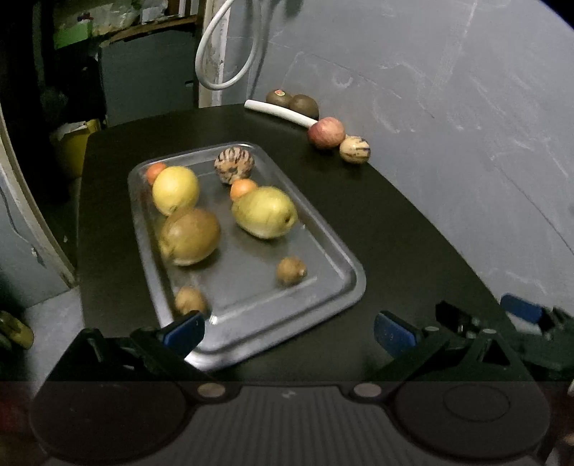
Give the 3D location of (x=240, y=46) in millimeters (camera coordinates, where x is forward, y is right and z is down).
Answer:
(618, -149, -606)

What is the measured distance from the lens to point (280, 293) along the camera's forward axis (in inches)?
10.27

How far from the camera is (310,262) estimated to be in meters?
0.291

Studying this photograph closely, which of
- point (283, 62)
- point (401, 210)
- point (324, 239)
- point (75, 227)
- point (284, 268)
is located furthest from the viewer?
point (75, 227)

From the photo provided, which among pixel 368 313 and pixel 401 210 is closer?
pixel 368 313

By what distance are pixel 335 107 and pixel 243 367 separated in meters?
0.498

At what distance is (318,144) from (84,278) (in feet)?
1.303

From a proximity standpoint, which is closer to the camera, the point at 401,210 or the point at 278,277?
the point at 278,277

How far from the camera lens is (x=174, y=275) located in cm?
25.0

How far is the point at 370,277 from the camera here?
0.970 ft

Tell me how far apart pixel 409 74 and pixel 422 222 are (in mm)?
240

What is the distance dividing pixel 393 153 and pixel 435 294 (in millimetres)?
250

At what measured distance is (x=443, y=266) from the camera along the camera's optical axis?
331mm

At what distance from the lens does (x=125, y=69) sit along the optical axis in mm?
723

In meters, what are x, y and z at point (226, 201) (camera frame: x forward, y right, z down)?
(0.330, -0.080, -0.060)

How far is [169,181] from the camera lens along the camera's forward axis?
0.863 feet

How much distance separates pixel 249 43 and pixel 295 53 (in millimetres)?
222

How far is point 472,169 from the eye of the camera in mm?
301

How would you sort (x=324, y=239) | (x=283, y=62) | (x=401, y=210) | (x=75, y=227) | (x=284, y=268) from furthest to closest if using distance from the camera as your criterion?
(x=75, y=227) > (x=283, y=62) > (x=401, y=210) > (x=324, y=239) > (x=284, y=268)

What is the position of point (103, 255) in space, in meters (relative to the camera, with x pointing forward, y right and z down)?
(0.247, -0.210, 0.007)

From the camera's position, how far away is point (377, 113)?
0.409 m
